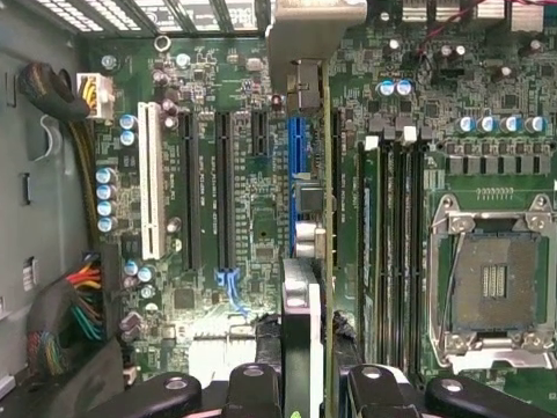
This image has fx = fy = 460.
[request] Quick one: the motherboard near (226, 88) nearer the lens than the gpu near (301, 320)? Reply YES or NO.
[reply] NO.
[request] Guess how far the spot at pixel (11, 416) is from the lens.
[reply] 16.6 centimeters.
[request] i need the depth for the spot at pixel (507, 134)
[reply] 26.0 centimeters.
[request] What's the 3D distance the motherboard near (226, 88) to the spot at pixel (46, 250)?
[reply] 12.6 centimeters.
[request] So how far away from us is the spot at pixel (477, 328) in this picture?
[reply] 26.9 centimeters.
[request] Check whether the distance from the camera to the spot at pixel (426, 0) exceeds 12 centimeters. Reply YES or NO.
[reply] YES.
